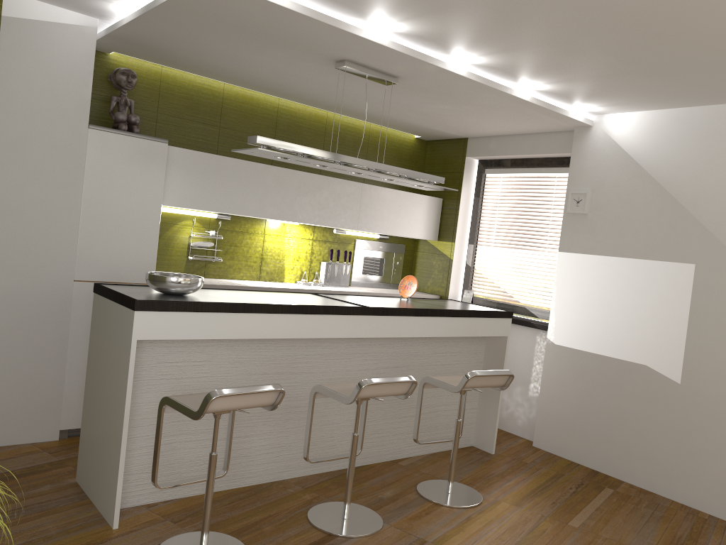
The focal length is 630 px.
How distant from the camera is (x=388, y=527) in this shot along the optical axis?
11.3 feet

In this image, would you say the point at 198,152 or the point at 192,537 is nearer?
the point at 192,537

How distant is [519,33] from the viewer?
3.40 metres

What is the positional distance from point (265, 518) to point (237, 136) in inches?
123

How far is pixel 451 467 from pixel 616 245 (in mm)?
2159

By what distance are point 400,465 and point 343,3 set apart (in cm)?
302

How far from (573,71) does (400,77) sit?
1113 millimetres

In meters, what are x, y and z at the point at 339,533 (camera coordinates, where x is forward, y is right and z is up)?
(3.29, -0.12, -1.36)

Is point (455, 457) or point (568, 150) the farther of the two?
point (568, 150)

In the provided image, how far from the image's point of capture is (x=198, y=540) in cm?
304

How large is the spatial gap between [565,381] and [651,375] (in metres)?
0.72

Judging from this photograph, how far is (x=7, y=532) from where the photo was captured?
9.62 feet

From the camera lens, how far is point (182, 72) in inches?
192

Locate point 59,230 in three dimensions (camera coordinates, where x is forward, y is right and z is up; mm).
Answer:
(4022, -1939, 265)

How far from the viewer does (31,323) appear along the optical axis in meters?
3.98

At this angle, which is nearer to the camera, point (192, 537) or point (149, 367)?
point (192, 537)

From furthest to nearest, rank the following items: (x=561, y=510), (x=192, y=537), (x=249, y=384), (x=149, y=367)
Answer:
(x=561, y=510)
(x=249, y=384)
(x=149, y=367)
(x=192, y=537)

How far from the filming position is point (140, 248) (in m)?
4.36

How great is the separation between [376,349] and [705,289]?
2.29 m

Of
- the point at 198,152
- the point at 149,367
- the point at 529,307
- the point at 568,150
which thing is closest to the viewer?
the point at 149,367

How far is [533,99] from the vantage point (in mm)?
4515

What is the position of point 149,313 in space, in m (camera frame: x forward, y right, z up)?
(3.07, -1.04, -0.20)

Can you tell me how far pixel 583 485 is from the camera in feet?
14.7
